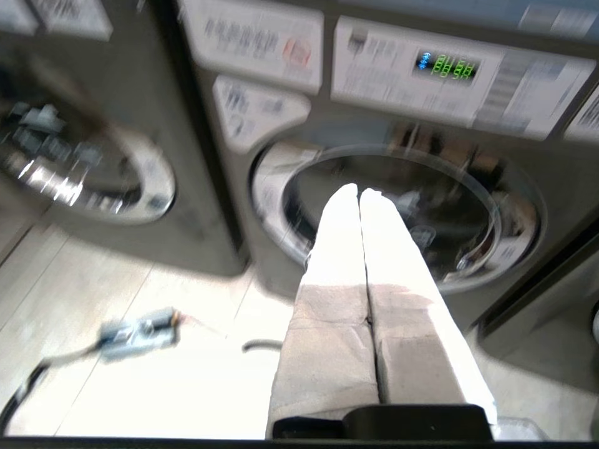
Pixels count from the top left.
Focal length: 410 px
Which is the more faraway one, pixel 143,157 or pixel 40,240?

pixel 40,240

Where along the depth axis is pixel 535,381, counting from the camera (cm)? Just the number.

115.6

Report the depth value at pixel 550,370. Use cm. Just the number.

108.5

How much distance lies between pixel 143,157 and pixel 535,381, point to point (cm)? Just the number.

121.9

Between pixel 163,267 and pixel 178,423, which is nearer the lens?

pixel 178,423

